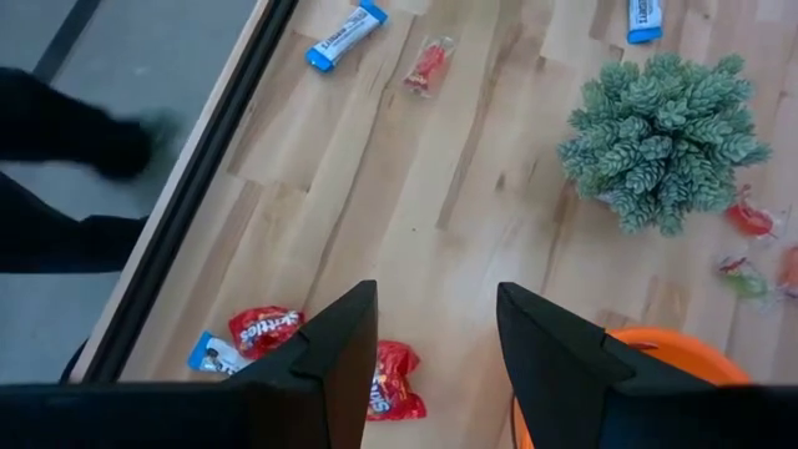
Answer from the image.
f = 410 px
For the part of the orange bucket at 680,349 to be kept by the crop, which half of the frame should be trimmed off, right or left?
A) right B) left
B

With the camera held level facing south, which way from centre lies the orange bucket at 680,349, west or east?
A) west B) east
A

